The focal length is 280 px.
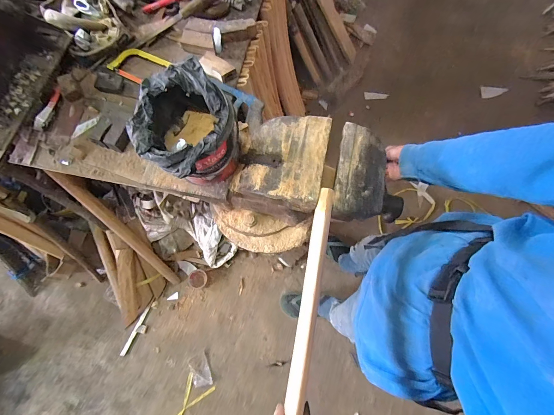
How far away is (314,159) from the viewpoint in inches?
16.14

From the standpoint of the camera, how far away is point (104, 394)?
3.759ft

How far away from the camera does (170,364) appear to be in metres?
1.181

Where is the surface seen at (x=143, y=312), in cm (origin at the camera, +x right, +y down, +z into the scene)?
(-60.9, 48.1, 125.8)

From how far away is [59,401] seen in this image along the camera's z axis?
116.7 cm

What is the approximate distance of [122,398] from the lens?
44.93 inches

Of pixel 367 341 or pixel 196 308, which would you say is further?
pixel 196 308

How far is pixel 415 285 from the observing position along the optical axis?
39.0 centimetres

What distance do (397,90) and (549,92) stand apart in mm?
955

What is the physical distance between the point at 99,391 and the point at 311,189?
134.9cm

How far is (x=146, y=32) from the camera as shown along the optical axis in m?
0.746

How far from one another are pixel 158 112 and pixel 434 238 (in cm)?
45.9

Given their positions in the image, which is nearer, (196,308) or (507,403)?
(507,403)

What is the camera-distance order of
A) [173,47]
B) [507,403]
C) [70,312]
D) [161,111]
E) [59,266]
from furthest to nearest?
1. [70,312]
2. [59,266]
3. [173,47]
4. [161,111]
5. [507,403]

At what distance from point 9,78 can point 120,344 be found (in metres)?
1.062

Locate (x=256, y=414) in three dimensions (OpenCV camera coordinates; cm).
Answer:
(-8.7, 85.6, 113.9)

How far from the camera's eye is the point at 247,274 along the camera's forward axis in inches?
50.08

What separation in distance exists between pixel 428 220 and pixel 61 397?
1.826m

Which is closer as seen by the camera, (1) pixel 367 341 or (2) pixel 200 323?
(1) pixel 367 341

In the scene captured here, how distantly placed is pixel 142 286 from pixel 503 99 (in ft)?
7.489

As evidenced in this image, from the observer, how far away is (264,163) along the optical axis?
1.399 ft

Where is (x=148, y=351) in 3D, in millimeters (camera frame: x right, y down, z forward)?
(-552, 619, 1179)

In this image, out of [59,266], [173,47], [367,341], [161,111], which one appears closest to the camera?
[161,111]
